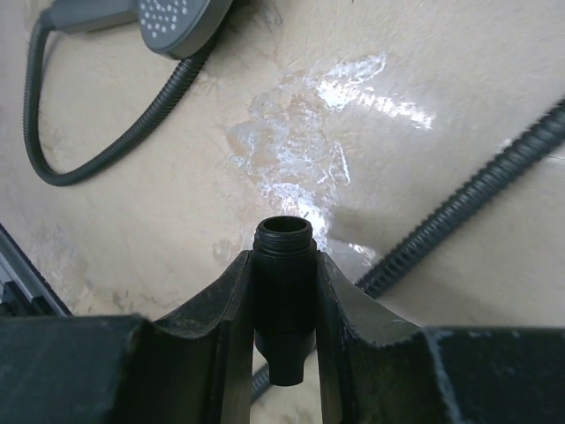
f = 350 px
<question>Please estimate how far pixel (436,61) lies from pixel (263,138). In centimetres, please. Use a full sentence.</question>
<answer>Pixel (263,138) lies at a distance from pixel (436,61) of about 10.8 centimeters.</answer>
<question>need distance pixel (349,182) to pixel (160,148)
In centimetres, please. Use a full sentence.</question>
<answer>The distance from pixel (349,182) to pixel (160,148) is 17.2 centimeters.</answer>
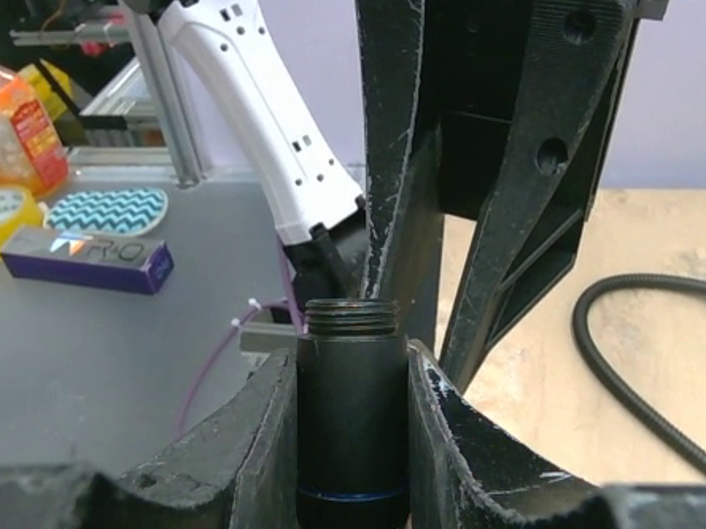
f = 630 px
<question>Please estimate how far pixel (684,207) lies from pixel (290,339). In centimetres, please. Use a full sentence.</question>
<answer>Pixel (290,339) lies at a distance from pixel (684,207) of about 46.9 centimeters.</answer>
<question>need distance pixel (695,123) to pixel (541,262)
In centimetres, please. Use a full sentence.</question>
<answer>The distance from pixel (695,123) to pixel (541,262) is 61.4 centimeters.</answer>
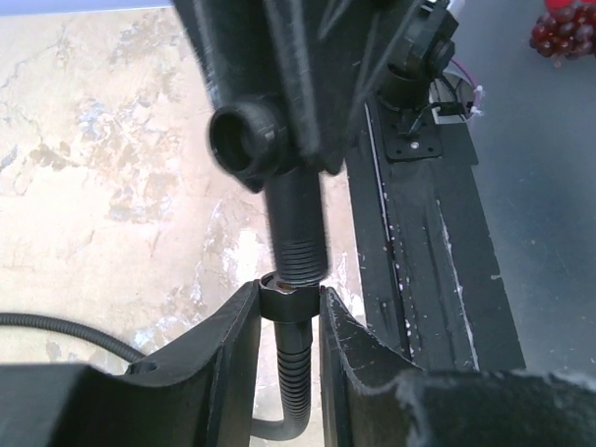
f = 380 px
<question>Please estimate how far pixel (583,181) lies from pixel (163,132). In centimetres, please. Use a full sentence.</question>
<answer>Pixel (163,132) lies at a distance from pixel (583,181) of about 53.7 centimeters.</answer>
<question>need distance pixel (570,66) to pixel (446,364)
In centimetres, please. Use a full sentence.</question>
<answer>The distance from pixel (570,66) to pixel (446,364) is 46.4 centimeters.</answer>
